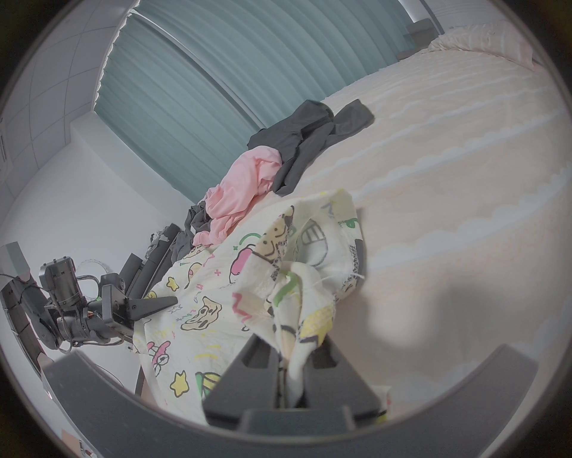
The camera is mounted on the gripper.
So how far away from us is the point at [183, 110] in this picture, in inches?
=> 46 inches
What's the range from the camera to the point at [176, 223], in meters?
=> 1.85 meters
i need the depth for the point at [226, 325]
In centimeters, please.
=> 10 centimeters
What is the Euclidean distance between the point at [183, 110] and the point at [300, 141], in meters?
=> 1.76 meters
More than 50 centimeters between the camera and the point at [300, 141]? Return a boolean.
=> false
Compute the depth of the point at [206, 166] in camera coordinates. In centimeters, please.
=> 169 centimeters
